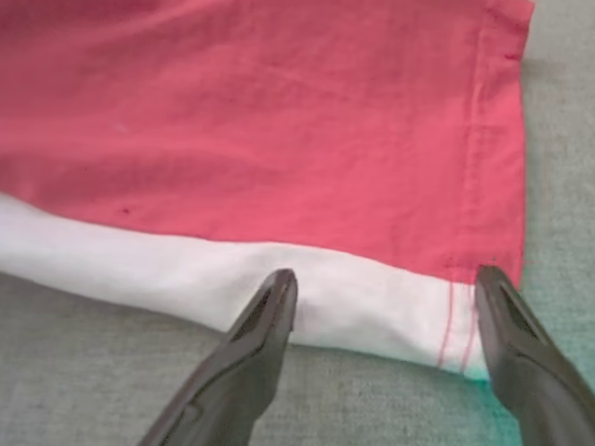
- the spot at pixel (385, 35) camera distance (inches): 6.3
- point-to-point distance the spot at pixel (333, 368)–the spot at pixel (516, 161) (inches): 3.3
- estimated depth of the spot at pixel (516, 161) (inches): 5.0
- the spot at pixel (232, 372) distance from viewpoint (inches): 3.2
- the spot at pixel (257, 224) distance from lens (inches): 5.3
- shallower of the spot at pixel (333, 368) and the spot at pixel (244, 111): spot at pixel (333, 368)
- distance camera to the spot at pixel (474, 422) (inches): 3.4
